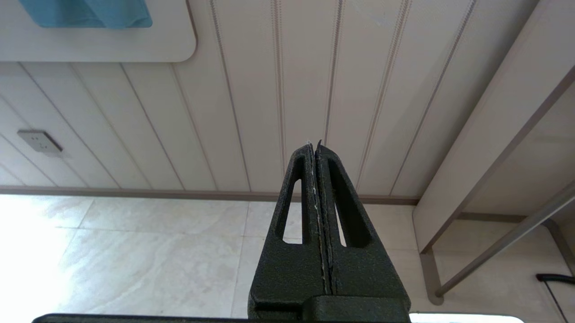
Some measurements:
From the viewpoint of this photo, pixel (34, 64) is 63.0 centimeters away.
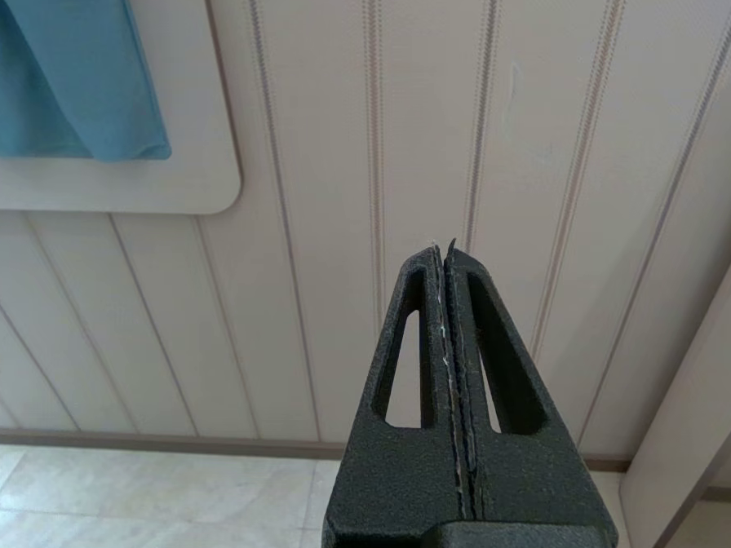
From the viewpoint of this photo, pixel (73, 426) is 102.4 centimeters away.
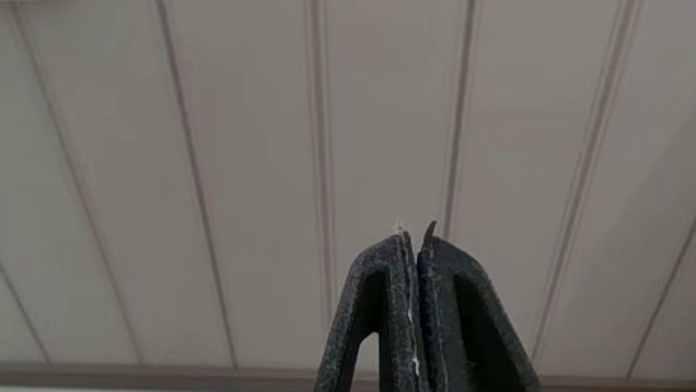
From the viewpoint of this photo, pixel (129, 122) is 71.7 centimeters away.
